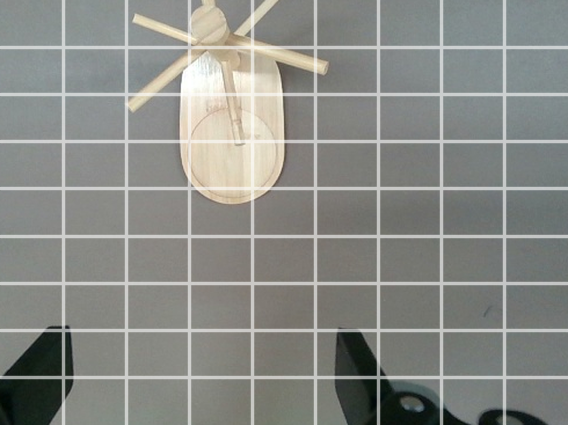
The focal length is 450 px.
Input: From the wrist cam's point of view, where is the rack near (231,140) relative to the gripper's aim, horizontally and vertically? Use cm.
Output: right 0.8cm and up 8.3cm
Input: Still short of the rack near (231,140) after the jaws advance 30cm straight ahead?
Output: yes
